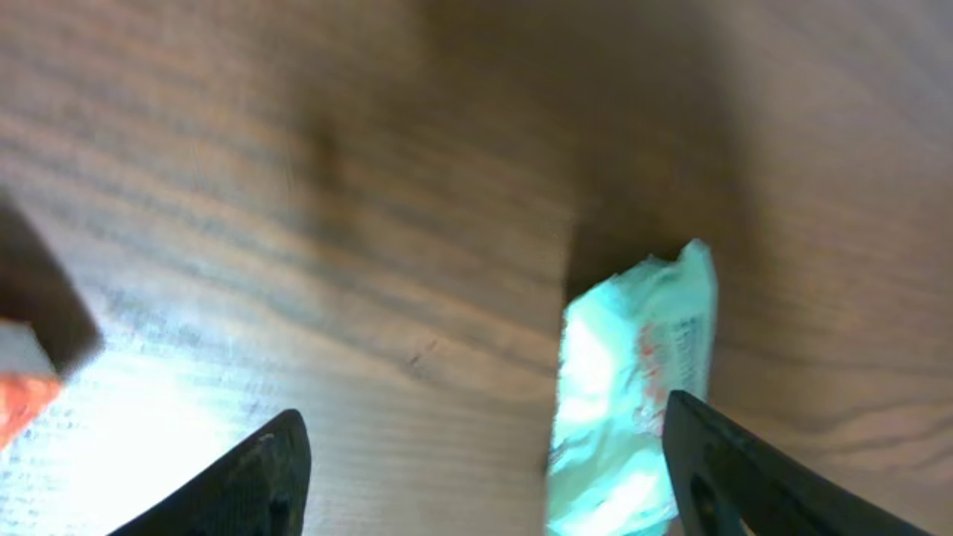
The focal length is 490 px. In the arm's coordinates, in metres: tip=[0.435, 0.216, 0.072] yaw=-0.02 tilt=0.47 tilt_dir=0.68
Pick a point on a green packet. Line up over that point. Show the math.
Green packet: at (641, 322)
Spot straight below the gripper: (389, 337)
Offset right in the image ≈ 0.089 m
Offset up in the image ≈ 0.004 m
Image right, in the arm's axes = (cos(yaw), sin(yaw)) = (cos(-0.02), sin(-0.02)) = (1.000, -0.020)
Image up, in the arm's axes = (-sin(yaw), cos(yaw)) = (0.020, 1.000)
Move = offset right * image right + offset up * image up = 0.089 * (1.000, -0.020) + 0.004 * (0.020, 1.000) = (0.089, 0.002) m
New position = tip + move = (0.435, 0.216) + (0.089, 0.002) = (0.524, 0.218) m
Distance to move = sqrt(0.089^2 + 0.002^2) = 0.089 m
Lined up before moving (within 0.02 m)? 0.089 >= 0.02, so no
